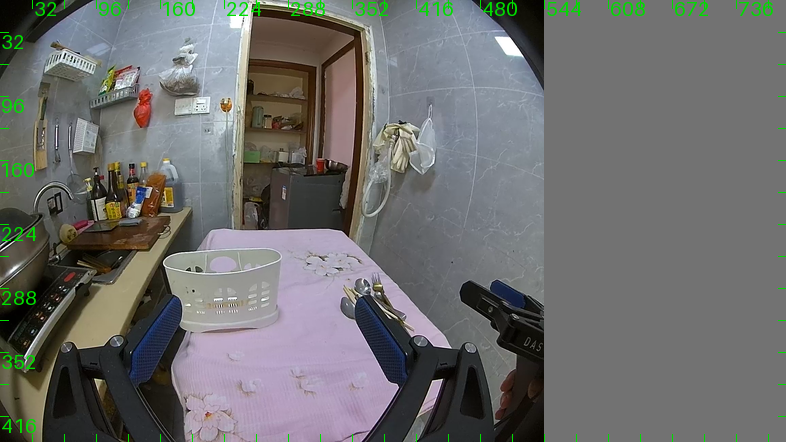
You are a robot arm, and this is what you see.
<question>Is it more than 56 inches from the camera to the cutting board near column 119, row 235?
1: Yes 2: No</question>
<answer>2</answer>
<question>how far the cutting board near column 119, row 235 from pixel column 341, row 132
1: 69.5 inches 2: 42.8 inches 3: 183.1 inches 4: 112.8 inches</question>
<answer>1</answer>
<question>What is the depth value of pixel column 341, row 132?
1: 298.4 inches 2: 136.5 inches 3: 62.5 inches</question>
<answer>3</answer>
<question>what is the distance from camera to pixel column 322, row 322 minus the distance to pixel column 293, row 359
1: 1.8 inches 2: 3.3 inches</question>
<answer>2</answer>
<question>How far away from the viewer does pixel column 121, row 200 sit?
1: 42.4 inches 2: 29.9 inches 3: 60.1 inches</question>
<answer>2</answer>
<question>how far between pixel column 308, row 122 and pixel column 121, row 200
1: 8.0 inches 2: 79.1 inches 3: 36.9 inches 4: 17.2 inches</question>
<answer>2</answer>
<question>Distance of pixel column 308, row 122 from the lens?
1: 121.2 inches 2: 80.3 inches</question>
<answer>2</answer>
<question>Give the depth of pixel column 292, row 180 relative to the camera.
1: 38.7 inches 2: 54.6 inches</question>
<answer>2</answer>
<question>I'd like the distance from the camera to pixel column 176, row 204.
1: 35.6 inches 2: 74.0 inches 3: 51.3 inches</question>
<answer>1</answer>
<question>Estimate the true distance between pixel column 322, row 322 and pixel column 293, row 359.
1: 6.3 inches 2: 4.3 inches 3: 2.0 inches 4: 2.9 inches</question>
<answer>2</answer>
